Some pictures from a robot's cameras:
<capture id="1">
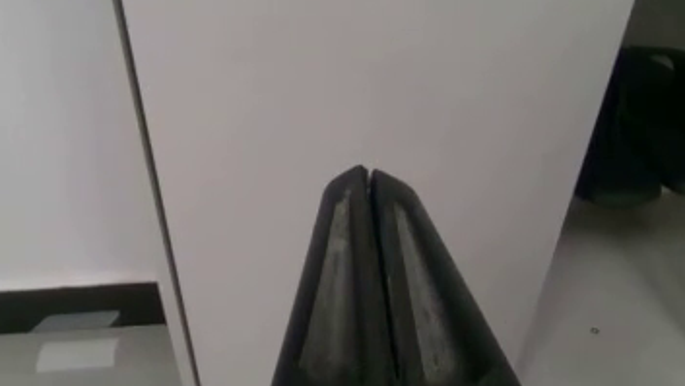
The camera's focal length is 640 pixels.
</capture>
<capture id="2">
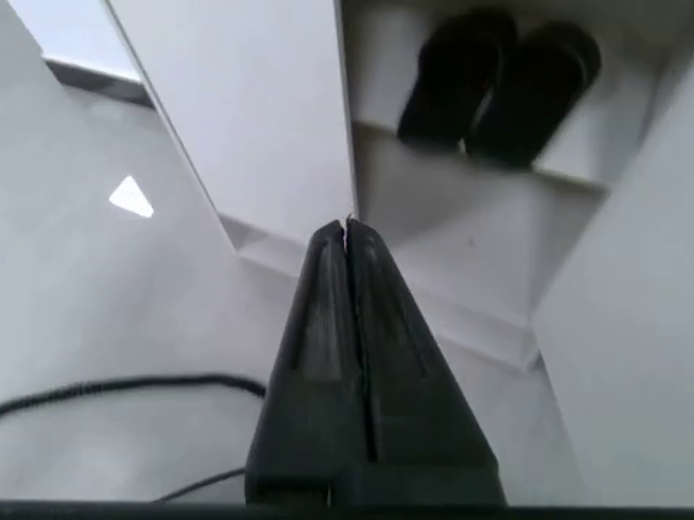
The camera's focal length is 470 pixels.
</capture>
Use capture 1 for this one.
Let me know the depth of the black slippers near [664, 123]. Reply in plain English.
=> Roughly 46.2 cm.
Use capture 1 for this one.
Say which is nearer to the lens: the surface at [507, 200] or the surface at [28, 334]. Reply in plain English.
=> The surface at [507, 200] is closer.
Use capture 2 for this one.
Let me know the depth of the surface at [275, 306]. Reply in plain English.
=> Close to 79.7 cm.
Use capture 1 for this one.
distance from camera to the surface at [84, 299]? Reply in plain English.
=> I'd say 69.7 cm.
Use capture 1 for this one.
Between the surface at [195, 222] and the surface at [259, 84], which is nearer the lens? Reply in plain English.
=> The surface at [259, 84] is nearer the lens.
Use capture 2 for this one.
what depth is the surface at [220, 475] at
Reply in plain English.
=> Maybe 65.8 cm.
